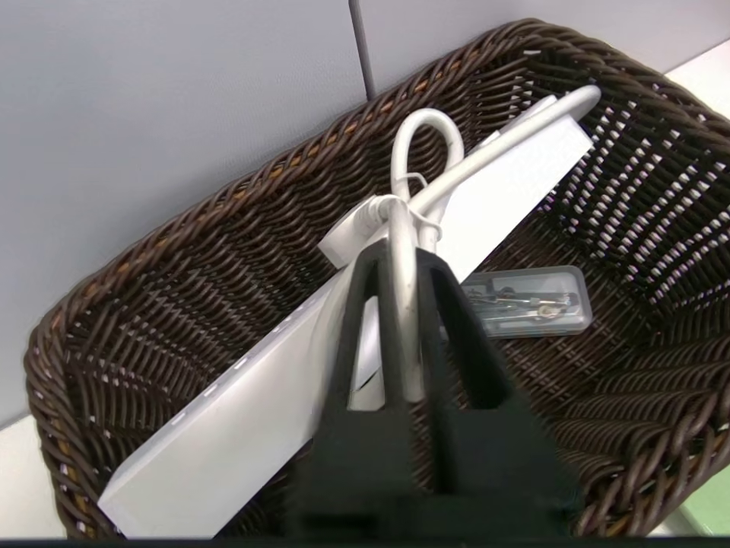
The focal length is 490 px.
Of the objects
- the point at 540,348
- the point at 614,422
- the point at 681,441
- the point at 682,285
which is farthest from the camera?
the point at 540,348

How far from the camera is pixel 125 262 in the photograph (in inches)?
8.44

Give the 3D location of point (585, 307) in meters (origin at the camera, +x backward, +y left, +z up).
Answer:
(-0.251, -0.113, -0.017)

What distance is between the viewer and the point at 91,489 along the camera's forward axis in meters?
0.170

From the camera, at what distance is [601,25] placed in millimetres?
284

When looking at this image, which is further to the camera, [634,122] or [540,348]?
[540,348]

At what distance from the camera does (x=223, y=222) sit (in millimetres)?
222

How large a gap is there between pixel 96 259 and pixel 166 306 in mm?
41

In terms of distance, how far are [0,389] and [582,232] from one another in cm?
34.5

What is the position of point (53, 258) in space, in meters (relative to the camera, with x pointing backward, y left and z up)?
(-0.225, 0.145, 0.007)

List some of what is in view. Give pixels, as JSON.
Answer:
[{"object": "small clear case", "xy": [531, 301]}]

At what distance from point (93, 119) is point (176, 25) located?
0.048m

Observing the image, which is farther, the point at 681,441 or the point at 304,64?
the point at 304,64

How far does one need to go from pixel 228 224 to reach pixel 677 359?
0.696 ft

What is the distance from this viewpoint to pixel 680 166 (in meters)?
0.216

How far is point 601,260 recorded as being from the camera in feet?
0.902

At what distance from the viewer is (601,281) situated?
10.80 inches

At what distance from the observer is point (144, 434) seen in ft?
0.687
